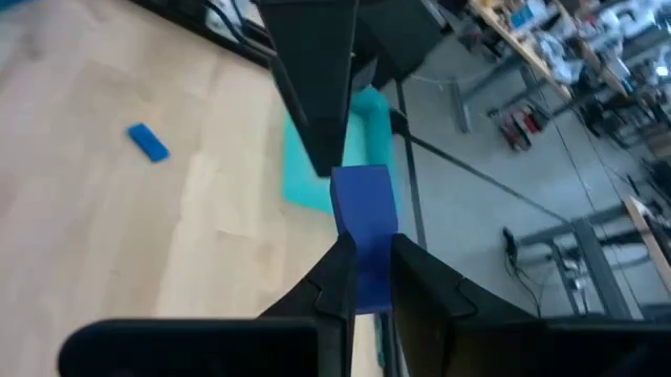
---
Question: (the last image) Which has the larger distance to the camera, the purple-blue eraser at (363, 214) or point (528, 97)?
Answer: point (528, 97)

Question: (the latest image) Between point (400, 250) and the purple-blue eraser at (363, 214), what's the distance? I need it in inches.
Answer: ~0.8 inches

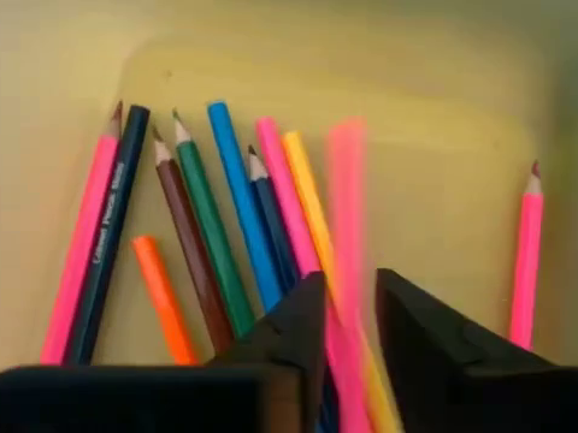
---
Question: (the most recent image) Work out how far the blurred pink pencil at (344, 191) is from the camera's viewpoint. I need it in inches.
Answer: ~5.7 inches

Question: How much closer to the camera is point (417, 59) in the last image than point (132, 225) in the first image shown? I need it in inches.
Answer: 8.2 inches

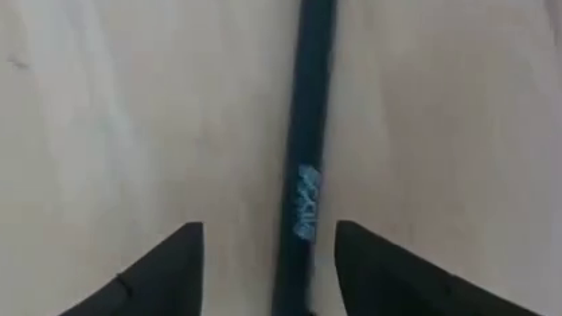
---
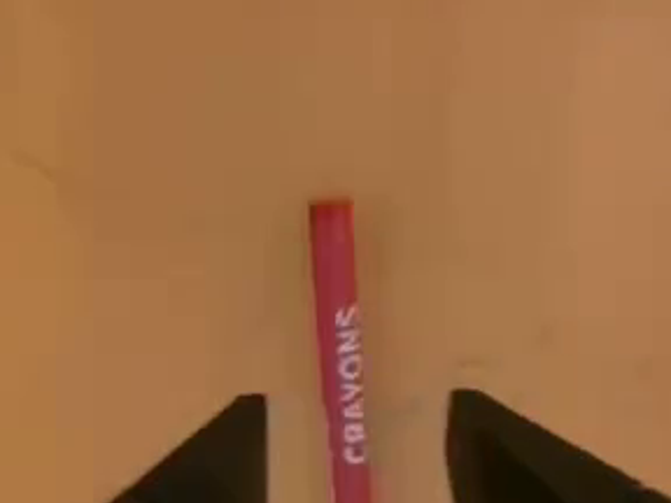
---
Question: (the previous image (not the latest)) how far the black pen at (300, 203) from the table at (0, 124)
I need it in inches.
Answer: ~3.5 inches

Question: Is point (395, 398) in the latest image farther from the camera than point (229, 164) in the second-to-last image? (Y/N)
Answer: Y

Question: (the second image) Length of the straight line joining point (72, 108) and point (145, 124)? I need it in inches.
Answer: ~1.2 inches

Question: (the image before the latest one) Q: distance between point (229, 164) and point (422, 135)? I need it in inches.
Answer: ~2.1 inches

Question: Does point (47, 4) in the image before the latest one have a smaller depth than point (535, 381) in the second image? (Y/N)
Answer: N

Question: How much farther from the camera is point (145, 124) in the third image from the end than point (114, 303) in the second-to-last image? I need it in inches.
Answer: 3.3 inches

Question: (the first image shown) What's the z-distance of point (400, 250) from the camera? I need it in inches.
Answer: ~3.6 inches

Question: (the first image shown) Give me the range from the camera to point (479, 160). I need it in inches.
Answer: ~116.8 inches

